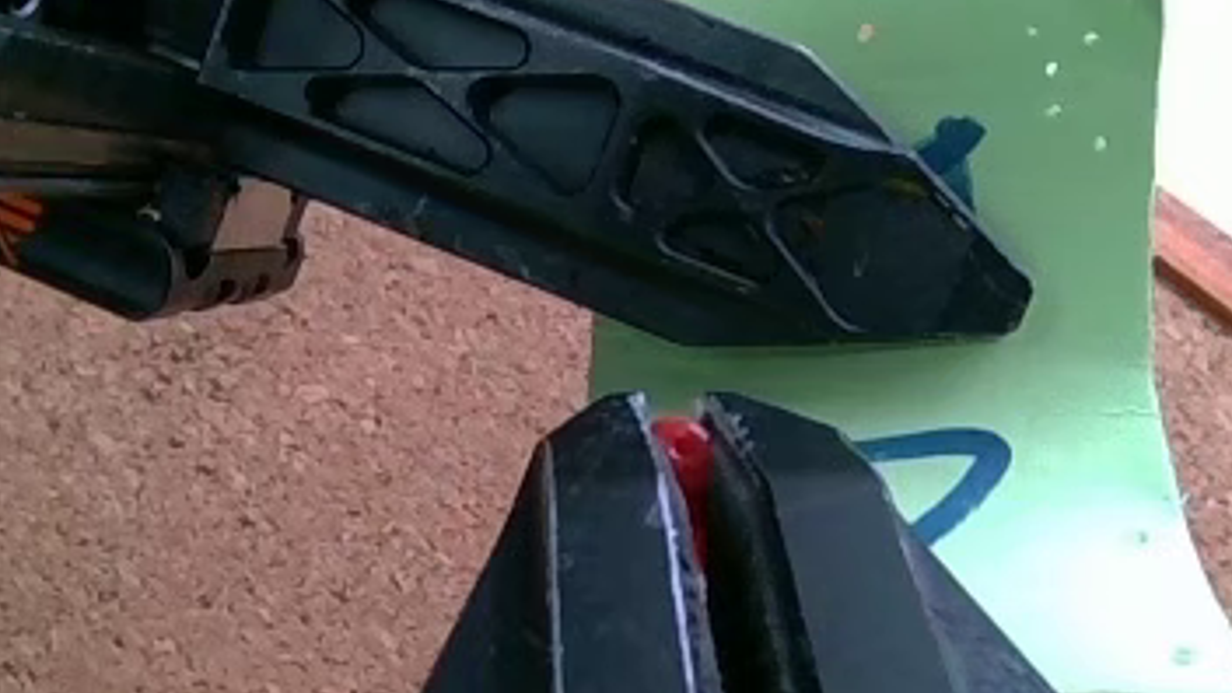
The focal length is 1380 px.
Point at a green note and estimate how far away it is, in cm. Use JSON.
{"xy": [1030, 337], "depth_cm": 12.2}
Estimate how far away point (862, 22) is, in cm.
12.7
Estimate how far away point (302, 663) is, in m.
0.19
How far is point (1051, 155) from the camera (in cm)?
12.3
